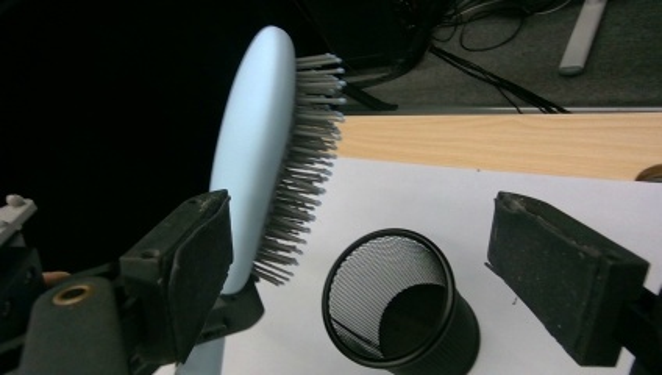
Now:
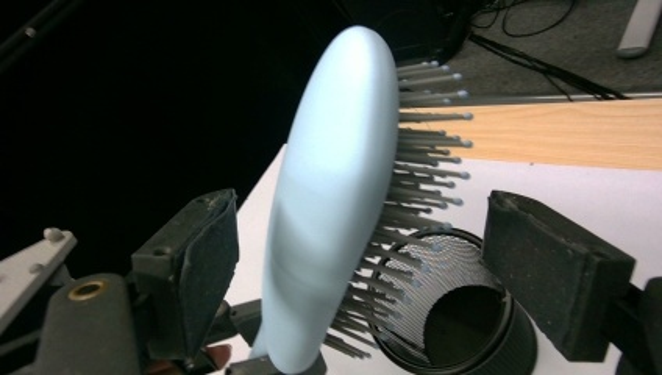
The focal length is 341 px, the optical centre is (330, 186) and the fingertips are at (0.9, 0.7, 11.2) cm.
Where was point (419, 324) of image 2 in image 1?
[374, 321]
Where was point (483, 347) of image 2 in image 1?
[428, 339]
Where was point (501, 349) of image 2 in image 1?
[443, 339]
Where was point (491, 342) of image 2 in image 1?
[434, 334]
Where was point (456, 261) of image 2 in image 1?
[408, 261]
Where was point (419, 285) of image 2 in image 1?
[374, 284]
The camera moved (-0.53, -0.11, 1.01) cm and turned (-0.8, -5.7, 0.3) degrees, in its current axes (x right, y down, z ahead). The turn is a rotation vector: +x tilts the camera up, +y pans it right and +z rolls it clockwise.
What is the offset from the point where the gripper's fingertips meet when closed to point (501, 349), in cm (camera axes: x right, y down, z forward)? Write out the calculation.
In image 1: (443, 339)
Lens distortion: small
With the camera's turn undone = (443, 339) rotated by (0.8, 5.7, -0.3) degrees = (482, 338)
Shift in x = 482 - 501 = -19 px
Pixels from centre = 482 - 330 = 152 px
Depth = (focal length * move right - pixels from centre * move ahead) / shift = (341 * (-0.53) - 152 * 1.01) / (-19) = (-180.73 - 153.52) / (-19) = -334.25 / (-19) = 17.6 cm
Right of the camera ≈ 9.0 cm
Down from the camera ≈ 8.5 cm
From the fingertips = (right, down, depth) - fingertips = (9.0, 8.5, 17.6) - (0.9, 0.7, 11.2) = (8.1, 7.8, 6.4) cm
Would the fingertips close on that exact spot? no
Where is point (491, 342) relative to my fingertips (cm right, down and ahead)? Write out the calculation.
In image 1: (434, 334)
Lens distortion: small
With the camera's turn undone = (434, 334) rotated by (0.8, 5.7, -0.3) degrees = (472, 333)
Shift in x = 472 - 491 = -19 px
Pixels from centre = 472 - 330 = 142 px
Depth = (focal length * move right - pixels from centre * move ahead) / shift = (341 * (-0.53) - 142 * 1.01) / (-19) = (-180.73 - 143.42) / (-19) = -324.15 / (-19) = 17.1 cm
Right of the camera = (x - centre x) * depth / focal length = (491 - 330) * 17.1 / 341 = 8.1 cm
Down from the camera = (y - centre y) * depth / focal length = (342 - 186) * 17.1 / 341 = 7.8 cm
From the fingertips = (right, down, depth) - fingertips = (8.1, 7.8, 17.1) - (0.9, 0.7, 11.2) = (7.2, 7.1, 5.9) cm
Would the fingertips close on that exact spot? no
